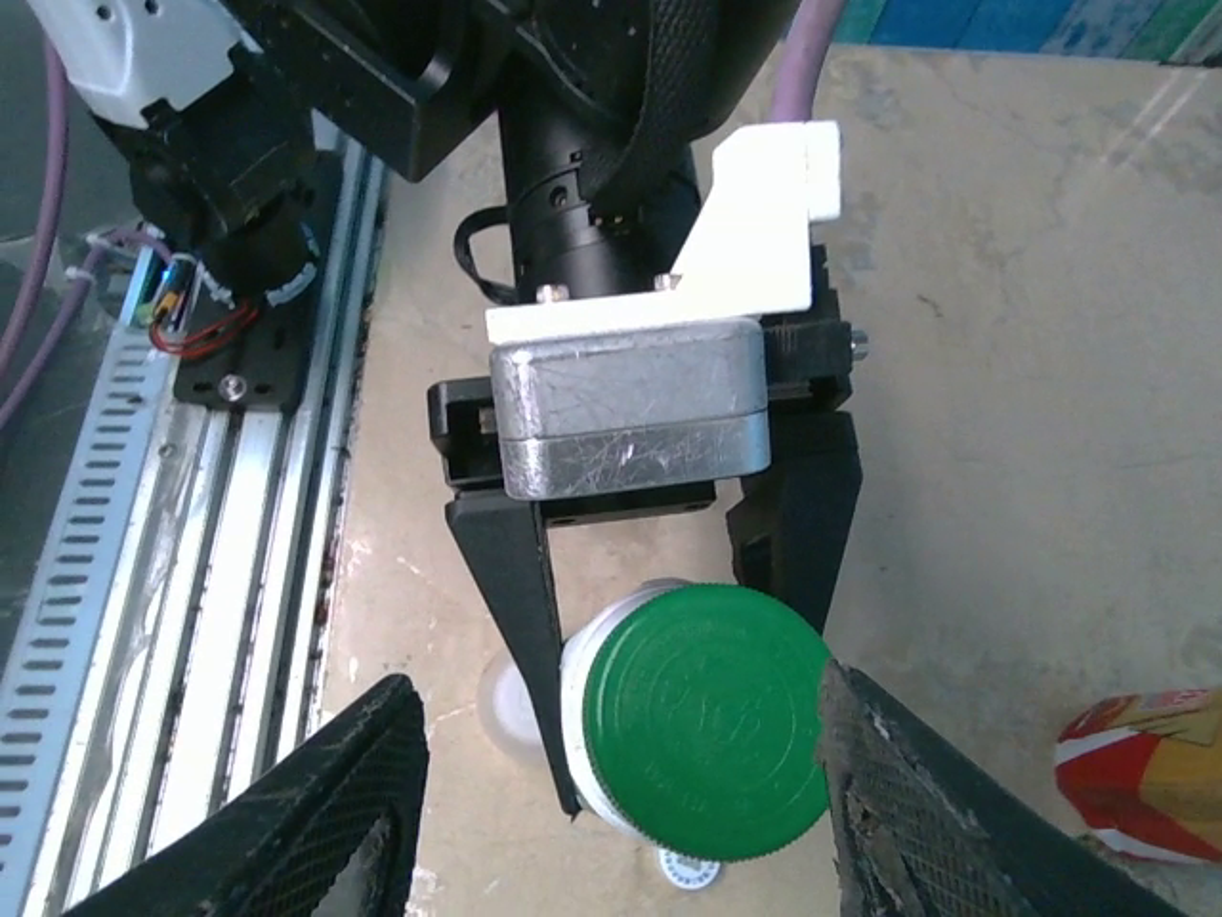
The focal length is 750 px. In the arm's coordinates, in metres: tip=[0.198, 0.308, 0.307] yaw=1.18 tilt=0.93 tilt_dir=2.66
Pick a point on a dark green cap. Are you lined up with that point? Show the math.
Dark green cap: at (711, 719)
Spot straight below the gripper: (612, 720)
Gap right in the image ≈ 0.014 m
Gap up in the image ≈ 0.000 m
Image right, in the arm's axes = (cos(yaw), sin(yaw)) = (cos(1.18), sin(1.18)) = (0.381, 0.925)
Image up, in the arm's axes = (-sin(yaw), cos(yaw)) = (-0.925, 0.381)
Move = gap right × image right + gap up × image up = 0.014 × (0.381, 0.925) + 0.000 × (-0.925, 0.381) = (0.005, 0.013) m
Target = tip + move = (0.198, 0.308) + (0.005, 0.013) = (0.203, 0.321) m
Distance to move = √(0.005² + 0.013²) = 0.014 m
Lined up (within 0.02 m)? 0.014 < 0.02, so yes
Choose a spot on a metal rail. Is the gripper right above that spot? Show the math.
Metal rail: at (212, 537)
Spot straight below the gripper: (612, 720)
Gap right in the image ≈ -0.189 m
Gap up in the image ≈ 0.121 m
Image right, in the arm's axes = (cos(yaw), sin(yaw)) = (cos(1.18), sin(1.18)) = (0.381, 0.925)
Image up, in the arm's axes = (-sin(yaw), cos(yaw)) = (-0.925, 0.381)
Move = gap right × image right + gap up × image up = -0.189 × (0.381, 0.925) + 0.121 × (-0.925, 0.381) = (-0.184, -0.129) m
Target = tip + move = (0.198, 0.308) + (-0.184, -0.129) = (0.014, 0.179) m
Distance to move = √((-0.184)² + (-0.129)²) = 0.225 m
Lined up (within 0.02 m)? 0.225 ≥ 0.02, so no
